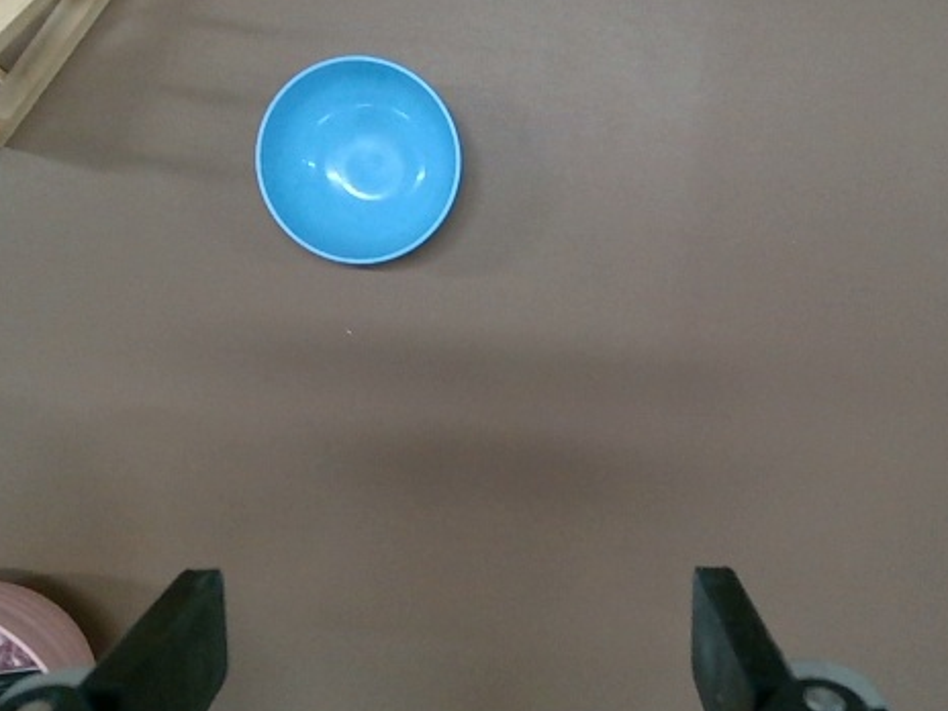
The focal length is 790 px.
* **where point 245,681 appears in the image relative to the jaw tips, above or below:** Below.
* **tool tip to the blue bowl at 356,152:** 429 mm.
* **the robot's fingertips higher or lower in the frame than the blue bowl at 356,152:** Lower.
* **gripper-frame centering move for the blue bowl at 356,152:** Left by 98 mm, up by 120 mm.
